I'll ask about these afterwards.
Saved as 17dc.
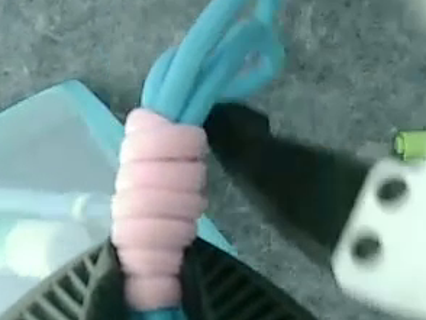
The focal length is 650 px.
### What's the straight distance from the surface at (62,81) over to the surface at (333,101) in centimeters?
13.0

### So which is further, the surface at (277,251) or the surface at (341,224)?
surface at (277,251)

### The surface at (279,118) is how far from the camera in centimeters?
30.4

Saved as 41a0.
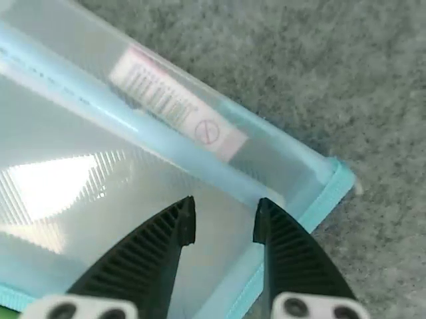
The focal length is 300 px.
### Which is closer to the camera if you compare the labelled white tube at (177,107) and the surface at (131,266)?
surface at (131,266)

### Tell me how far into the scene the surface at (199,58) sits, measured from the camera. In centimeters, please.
11.8

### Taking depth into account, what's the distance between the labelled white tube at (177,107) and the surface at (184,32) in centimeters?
2.9

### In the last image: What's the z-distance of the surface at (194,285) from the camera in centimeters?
14.4

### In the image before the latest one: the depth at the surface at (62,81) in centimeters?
31.7

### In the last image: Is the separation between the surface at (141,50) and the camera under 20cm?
yep

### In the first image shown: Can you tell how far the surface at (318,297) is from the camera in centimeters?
28.2

